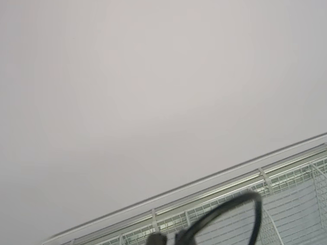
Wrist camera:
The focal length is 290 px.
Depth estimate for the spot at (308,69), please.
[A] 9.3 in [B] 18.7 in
B
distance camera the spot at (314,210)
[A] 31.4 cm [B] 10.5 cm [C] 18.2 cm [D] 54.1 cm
D
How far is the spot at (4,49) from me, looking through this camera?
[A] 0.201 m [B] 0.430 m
B
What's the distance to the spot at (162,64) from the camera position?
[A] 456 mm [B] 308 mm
A
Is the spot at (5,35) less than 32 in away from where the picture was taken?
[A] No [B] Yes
B
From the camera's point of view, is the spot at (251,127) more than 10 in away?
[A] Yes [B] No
A
